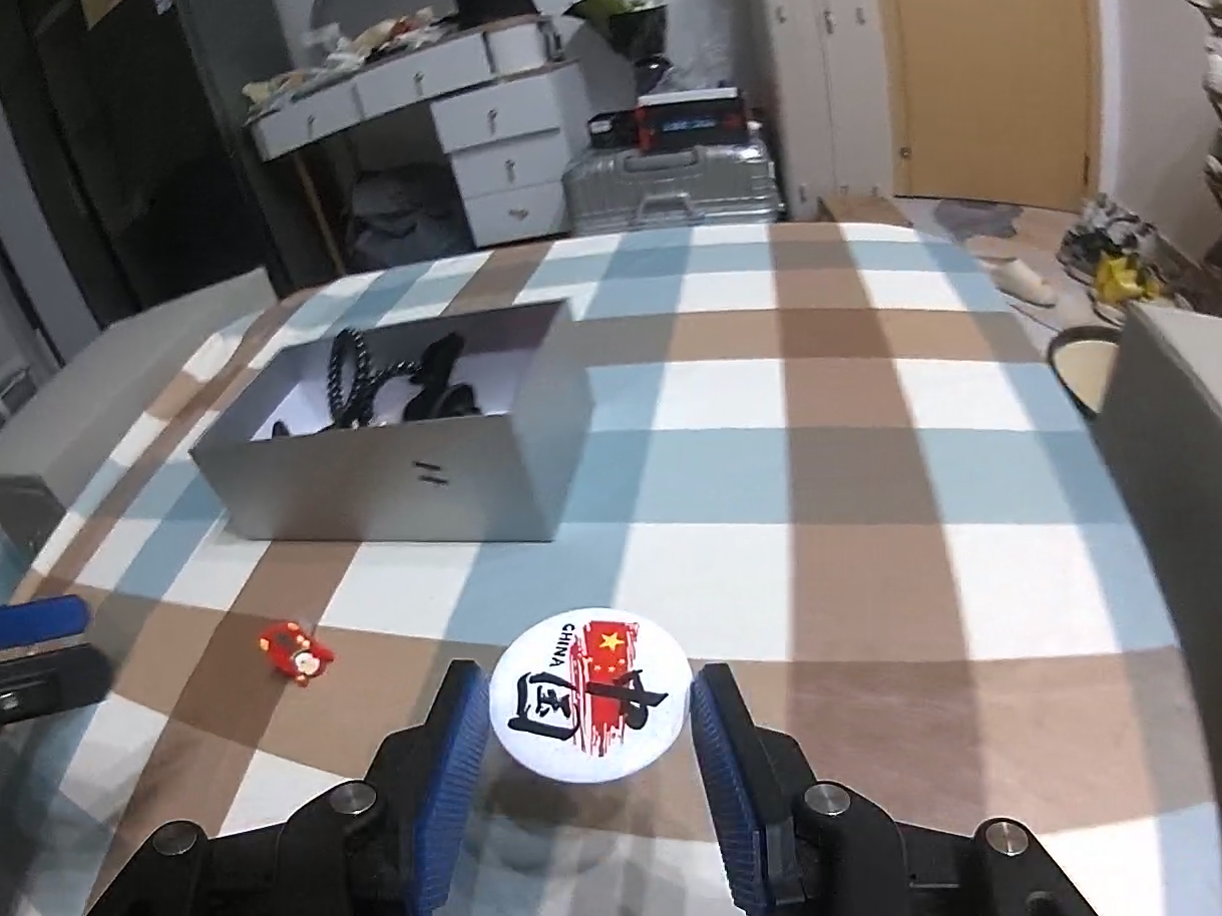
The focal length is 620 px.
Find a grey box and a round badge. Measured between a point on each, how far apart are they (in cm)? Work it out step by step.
Grey box: at (489, 477), depth ≈ 23.3 cm
Round badge: at (589, 690), depth ≈ 11.4 cm
Difference across the image ≈ 6.2 cm
Depth difference = 23.3 - 11.4 = 11.9 cm
Straight-line distance = sqrt(difference across the image^2 + depth difference^2) = sqrt(6.2^2 + 11.9^2) = 13.4 cm
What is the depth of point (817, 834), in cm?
7.0
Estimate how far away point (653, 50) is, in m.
1.37
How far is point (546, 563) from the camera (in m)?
0.25
